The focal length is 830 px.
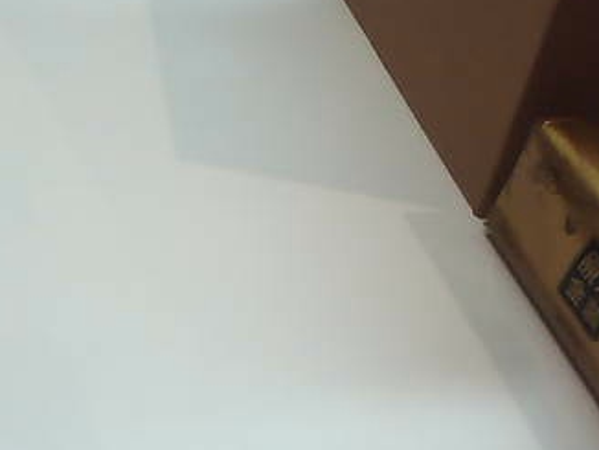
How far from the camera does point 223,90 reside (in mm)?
405

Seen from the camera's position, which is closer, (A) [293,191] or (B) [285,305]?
(B) [285,305]

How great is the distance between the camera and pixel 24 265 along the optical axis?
0.942ft

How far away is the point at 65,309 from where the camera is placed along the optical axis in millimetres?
276

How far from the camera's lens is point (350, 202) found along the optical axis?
354 millimetres

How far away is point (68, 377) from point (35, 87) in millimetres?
173

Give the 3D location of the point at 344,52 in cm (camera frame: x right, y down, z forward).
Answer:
(2.4, -9.5, 46.0)

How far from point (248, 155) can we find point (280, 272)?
2.96 inches

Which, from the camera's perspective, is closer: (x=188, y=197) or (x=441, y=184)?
(x=188, y=197)

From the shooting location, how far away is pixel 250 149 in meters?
0.371

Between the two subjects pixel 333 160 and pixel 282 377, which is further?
pixel 333 160

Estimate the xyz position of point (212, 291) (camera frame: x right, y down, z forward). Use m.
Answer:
(-0.031, 0.024, 0.296)

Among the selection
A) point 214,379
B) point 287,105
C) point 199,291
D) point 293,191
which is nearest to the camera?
point 214,379

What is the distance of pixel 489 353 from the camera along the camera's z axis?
0.984ft

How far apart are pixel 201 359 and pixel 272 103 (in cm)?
16.9

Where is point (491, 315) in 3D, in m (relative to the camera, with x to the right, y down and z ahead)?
(0.070, 0.033, 0.316)

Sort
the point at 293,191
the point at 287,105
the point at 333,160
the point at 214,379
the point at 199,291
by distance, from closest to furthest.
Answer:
the point at 214,379, the point at 199,291, the point at 293,191, the point at 333,160, the point at 287,105

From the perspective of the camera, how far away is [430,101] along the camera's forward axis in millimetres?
401

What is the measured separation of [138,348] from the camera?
10.60 inches

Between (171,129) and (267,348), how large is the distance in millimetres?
132

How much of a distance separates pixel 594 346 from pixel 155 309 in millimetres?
147

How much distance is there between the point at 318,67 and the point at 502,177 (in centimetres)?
13.3

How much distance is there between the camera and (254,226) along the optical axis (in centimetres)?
32.8
